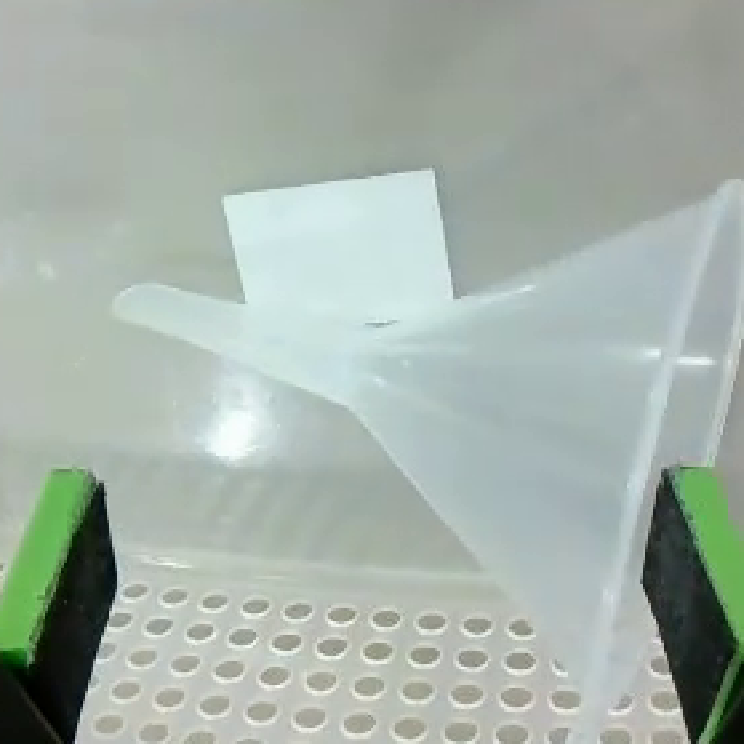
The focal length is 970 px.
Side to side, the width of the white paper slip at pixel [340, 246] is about 3.4 centimetres.
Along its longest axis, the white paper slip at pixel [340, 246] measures 5.1 centimetres.
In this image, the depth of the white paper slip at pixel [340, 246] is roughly 22.7 centimetres.
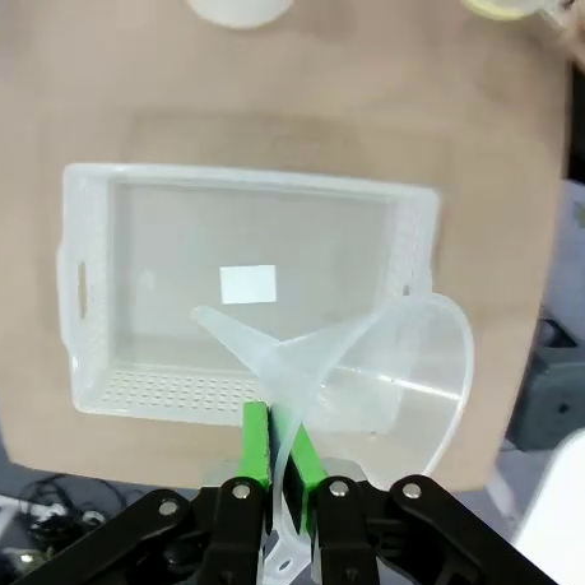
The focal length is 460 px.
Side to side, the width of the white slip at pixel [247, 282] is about 3.5 centimetres.
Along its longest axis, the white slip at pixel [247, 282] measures 5.1 centimetres.
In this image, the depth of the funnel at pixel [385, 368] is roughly 18.1 centimetres.
